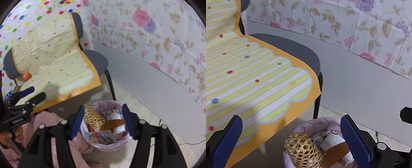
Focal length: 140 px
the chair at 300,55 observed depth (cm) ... 37.7
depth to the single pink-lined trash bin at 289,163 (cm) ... 33.2
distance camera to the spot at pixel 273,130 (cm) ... 23.9
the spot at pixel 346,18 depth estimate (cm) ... 52.1
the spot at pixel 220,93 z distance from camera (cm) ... 23.3
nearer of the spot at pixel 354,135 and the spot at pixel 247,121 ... spot at pixel 354,135
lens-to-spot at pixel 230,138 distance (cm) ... 8.2
